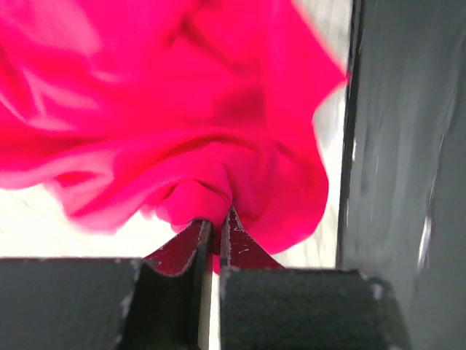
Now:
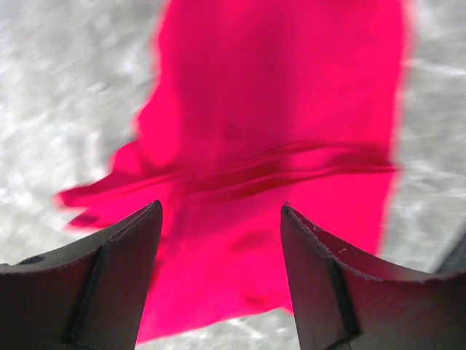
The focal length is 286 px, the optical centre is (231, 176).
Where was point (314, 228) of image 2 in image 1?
on the gripper
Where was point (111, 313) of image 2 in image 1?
on the gripper
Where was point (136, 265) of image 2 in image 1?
on the gripper
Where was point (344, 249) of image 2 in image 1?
on the gripper
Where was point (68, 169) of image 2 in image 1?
[48, 245]
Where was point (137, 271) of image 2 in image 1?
on the gripper
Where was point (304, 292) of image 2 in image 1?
on the gripper
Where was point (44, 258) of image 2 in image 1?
on the gripper
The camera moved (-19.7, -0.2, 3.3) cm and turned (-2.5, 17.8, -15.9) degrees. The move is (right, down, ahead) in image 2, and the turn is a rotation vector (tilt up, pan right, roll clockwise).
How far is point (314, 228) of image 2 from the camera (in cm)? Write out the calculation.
Match in image 1: it moves with the camera, so can't triangulate
Depth by eye ~ 10.9 cm
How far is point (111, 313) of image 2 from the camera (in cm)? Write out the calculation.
Match in image 1: it moves with the camera, so can't triangulate
Depth by eye ~ 9.0 cm
